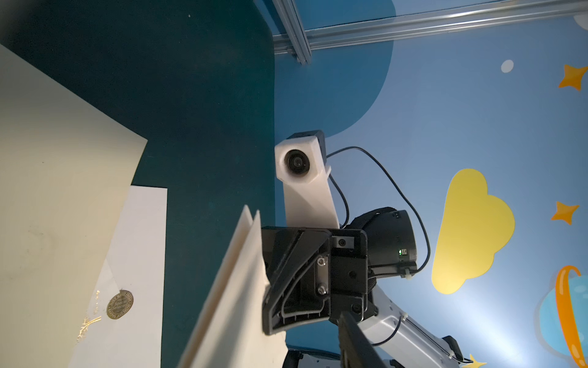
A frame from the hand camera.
Answer left or right: which side of the white envelope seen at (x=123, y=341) is the hand on in the photo? Right
State whether the fingertips appear to the right or left of the paper seen at (x=70, y=155) in the image. Right
Without moving the gold seal, would the gripper need to be moved left to get in line with it? Answer yes or no. Yes
